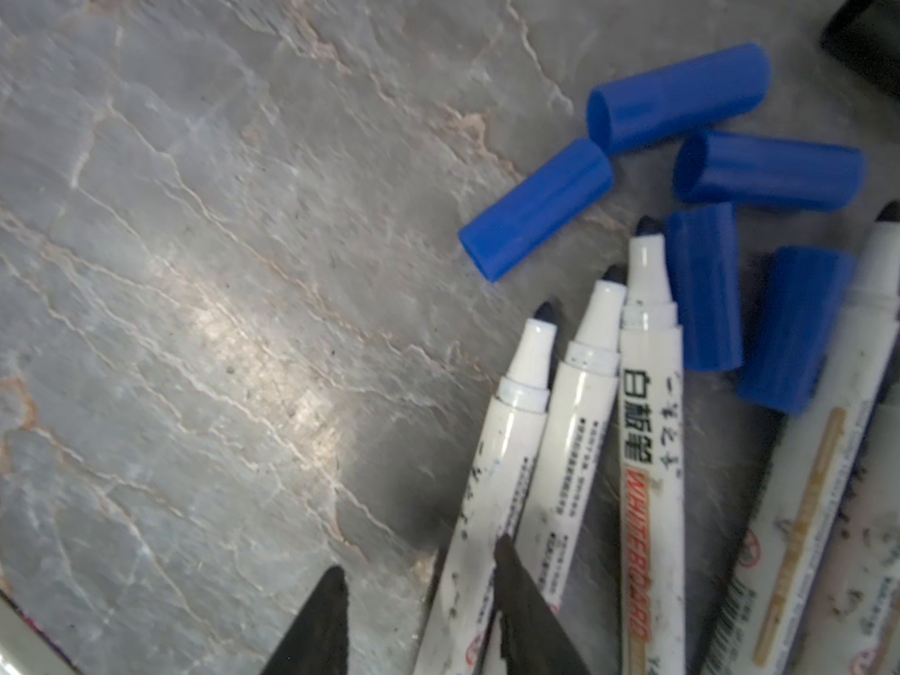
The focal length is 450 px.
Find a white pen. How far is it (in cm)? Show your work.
Position in the image: (503, 463)
Edge pixels: (455, 521), (501, 535)
Span in the image = sqrt((501 - 455)^2 + (535 - 521)^2) = 48 px
True span ≈ 1.1 cm
Depth = focal length * true span / span in the image = 450 * 1.1 / 48 = 10.3 cm
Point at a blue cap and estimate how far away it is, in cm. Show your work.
Position in the image: (516, 225)
Edge pixels: (472, 260), (605, 156)
Span in the image = sqrt((605 - 472)^2 + (260 - 156)^2) = 169 px
True span ≈ 3.5 cm
Depth = focal length * true span / span in the image = 450 * 3.5 / 169 = 9.3 cm
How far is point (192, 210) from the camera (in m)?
0.111
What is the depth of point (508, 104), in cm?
10.6
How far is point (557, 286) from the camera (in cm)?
11.0
